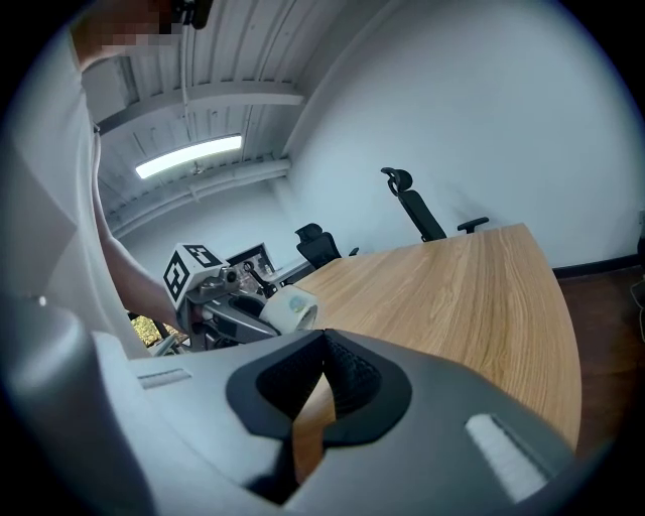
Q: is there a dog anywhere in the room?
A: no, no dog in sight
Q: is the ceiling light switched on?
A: yes, the long light on the ceiling is glowing.
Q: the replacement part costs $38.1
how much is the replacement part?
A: $38.1
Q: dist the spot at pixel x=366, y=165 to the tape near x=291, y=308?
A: 5.6 feet
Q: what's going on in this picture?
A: a fisheye view from a gripper shows a wooden table in a white-walled room, with a person using another gripper to hold a white roll-like object and black office chairs behind.
